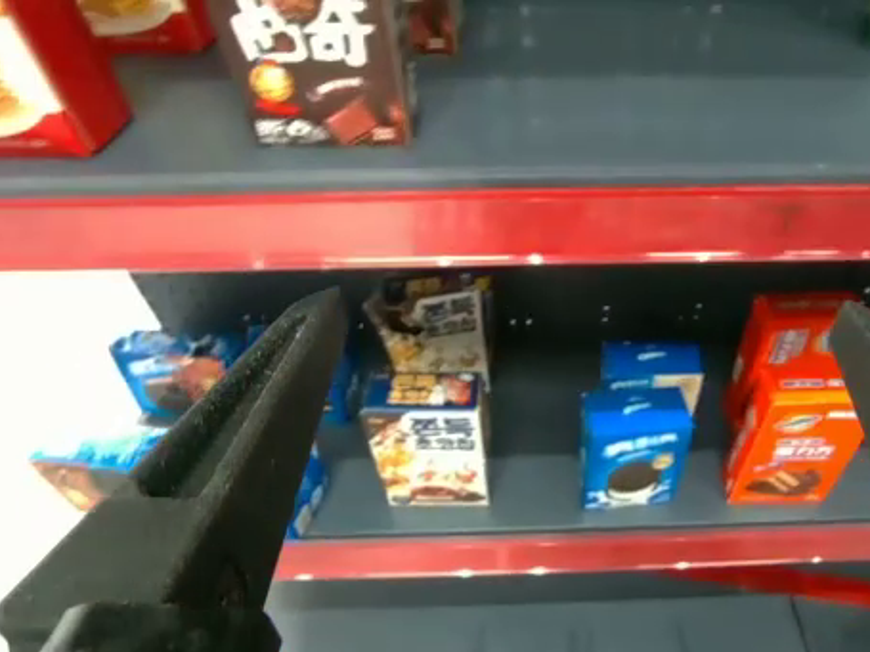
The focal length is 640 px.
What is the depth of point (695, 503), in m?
0.673
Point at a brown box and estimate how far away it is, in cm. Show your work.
Position in the image: (316, 50)
Endpoints: (234, 72), (412, 72)
Size in pixels = 412 - 234 = 178 px
Real size ≈ 9.1 cm
Distance = focal length × real size / size in pixels = 640 × 9.1 / 178 = 32.7 cm
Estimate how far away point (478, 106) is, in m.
0.398
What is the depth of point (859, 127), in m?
0.381
